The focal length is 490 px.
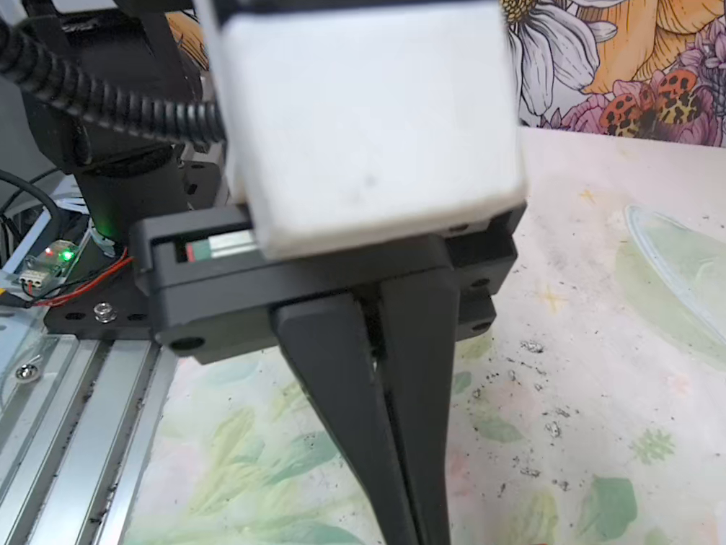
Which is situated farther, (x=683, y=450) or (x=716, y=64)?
(x=716, y=64)

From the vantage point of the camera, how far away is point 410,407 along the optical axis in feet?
0.390

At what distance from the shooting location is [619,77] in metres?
0.642

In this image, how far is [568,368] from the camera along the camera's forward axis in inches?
13.12

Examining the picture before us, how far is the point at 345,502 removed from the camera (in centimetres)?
26.3

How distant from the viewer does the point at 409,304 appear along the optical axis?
122 mm

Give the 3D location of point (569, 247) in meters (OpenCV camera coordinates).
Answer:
(0.199, -0.022, 0.441)

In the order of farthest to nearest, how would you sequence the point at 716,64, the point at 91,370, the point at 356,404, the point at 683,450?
the point at 716,64, the point at 91,370, the point at 683,450, the point at 356,404

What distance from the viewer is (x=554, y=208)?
490 millimetres

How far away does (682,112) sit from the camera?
66.6 cm

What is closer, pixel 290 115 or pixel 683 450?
pixel 290 115

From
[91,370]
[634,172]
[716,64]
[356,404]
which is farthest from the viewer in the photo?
[716,64]

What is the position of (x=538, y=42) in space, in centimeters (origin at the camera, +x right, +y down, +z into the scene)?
(22.9, -27.3, 62.5)

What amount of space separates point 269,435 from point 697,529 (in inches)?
10.33

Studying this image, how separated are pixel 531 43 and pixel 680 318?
400 mm

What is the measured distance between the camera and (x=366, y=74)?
5.9cm

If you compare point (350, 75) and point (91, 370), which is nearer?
point (350, 75)

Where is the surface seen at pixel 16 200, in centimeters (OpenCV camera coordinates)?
(-26.1, -4.8, 45.2)

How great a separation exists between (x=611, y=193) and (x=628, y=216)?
0.041 metres

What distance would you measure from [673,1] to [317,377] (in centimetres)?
70.6

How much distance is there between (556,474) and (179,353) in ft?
0.772

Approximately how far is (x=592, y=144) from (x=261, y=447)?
53.4 cm

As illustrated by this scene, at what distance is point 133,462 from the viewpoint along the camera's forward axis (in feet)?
0.949
